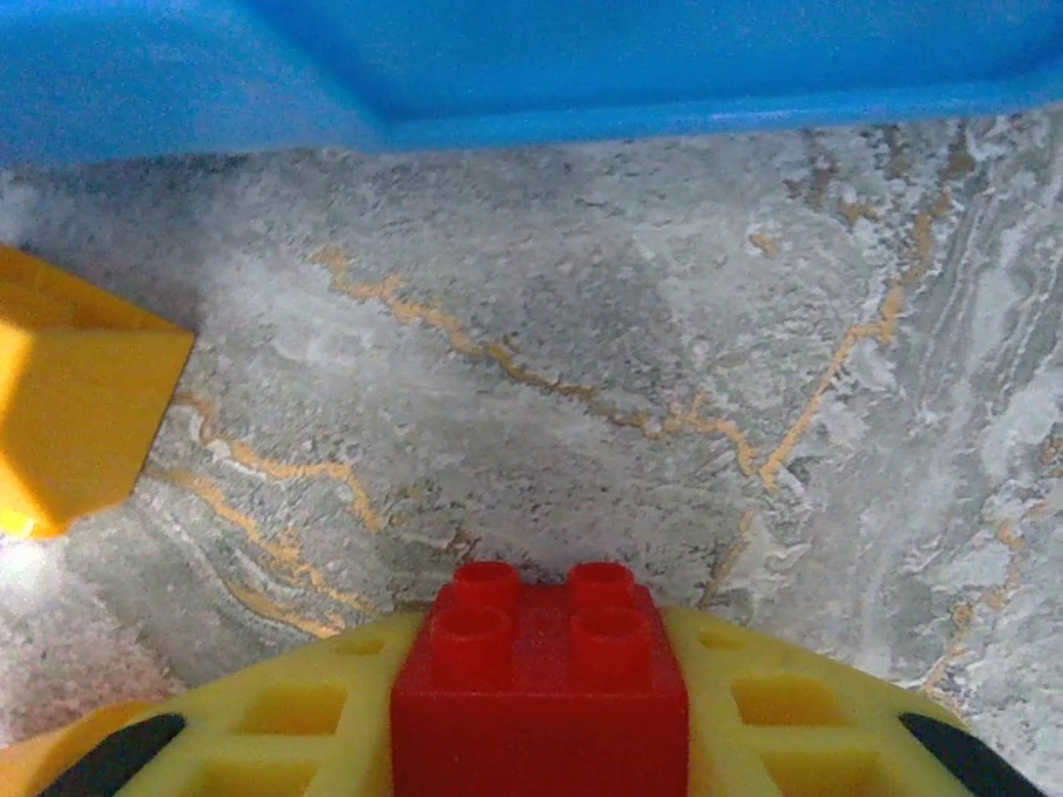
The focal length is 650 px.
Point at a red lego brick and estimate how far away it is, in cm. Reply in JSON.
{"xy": [533, 689], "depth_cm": 6.8}
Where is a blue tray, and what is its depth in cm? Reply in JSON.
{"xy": [105, 78], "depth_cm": 5.4}
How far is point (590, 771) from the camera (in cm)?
6.8
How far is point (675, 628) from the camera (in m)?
0.084
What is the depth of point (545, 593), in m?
0.094
